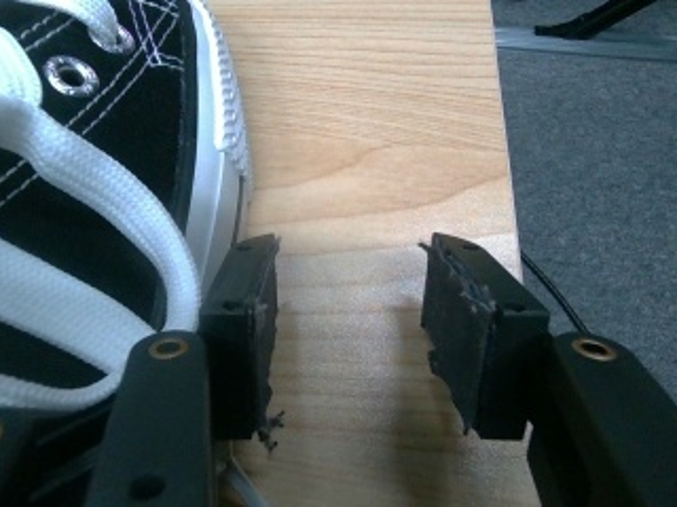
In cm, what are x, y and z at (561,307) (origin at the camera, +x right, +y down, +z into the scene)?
(37.3, 9.1, 79.8)

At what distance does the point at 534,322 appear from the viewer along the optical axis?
0.233 feet

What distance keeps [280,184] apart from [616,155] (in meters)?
1.04

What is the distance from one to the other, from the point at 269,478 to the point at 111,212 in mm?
63

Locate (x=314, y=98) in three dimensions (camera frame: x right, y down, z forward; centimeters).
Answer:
(-0.8, -5.2, 15.4)

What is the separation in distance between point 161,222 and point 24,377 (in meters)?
0.03

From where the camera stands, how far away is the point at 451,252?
9.1cm

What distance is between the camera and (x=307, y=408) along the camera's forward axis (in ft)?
0.34

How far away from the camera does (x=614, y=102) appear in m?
1.05

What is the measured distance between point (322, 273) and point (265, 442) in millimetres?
44

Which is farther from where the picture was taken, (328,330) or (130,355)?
(328,330)

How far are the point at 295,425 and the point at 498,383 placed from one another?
4.8cm

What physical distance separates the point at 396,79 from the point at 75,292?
0.413ft

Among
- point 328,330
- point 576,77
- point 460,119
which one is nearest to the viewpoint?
point 328,330

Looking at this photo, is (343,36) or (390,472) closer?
(390,472)

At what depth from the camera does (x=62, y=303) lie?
2.84 inches

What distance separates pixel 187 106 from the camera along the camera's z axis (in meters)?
0.10

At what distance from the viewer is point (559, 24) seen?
3.856ft

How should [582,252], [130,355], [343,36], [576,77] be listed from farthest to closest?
1. [576,77]
2. [582,252]
3. [343,36]
4. [130,355]

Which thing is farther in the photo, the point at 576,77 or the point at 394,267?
the point at 576,77

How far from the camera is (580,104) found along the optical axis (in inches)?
41.22

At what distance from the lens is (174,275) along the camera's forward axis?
0.08 metres

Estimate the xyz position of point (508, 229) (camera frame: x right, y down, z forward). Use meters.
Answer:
(0.046, -0.007, 0.129)
